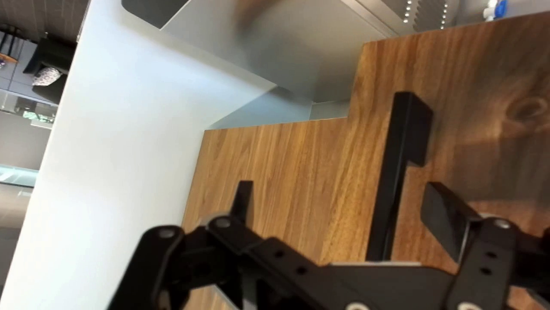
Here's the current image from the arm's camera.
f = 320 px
1. For this image, determine the depth of point [4, 125]. Answer in mm. Roughly is fine. Just the number.
5338
2. farther from camera: the pale wall seen at [112, 125] or point [35, 42]?
point [35, 42]
3. Depth of point [247, 47] from the viewer? Answer in mm. Roughly is fine. Just the number.
653
4. Estimate how far from the lens point [139, 114] is. Answer in mm. Roughly is fine. Just the number.
744
